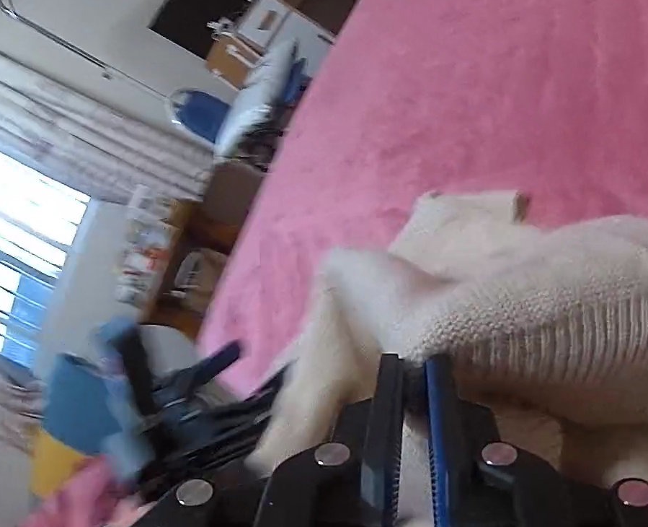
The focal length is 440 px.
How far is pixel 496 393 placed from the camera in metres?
0.118

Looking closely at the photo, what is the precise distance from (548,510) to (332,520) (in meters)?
0.032

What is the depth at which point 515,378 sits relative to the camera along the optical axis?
0.114 meters

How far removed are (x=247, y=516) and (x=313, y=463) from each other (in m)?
0.015

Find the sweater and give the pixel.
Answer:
[581,315]

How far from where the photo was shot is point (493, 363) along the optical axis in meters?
0.112

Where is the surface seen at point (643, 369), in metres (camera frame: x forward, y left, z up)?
(0.110, -0.096, -0.035)

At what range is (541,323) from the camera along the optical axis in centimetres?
10.9

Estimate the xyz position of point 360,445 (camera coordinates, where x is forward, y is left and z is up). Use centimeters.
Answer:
(7.8, -0.6, -3.3)

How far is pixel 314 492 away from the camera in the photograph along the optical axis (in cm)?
6.4

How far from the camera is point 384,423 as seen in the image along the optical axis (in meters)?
0.083

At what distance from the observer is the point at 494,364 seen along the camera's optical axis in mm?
113

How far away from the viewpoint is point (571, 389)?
11.6 cm
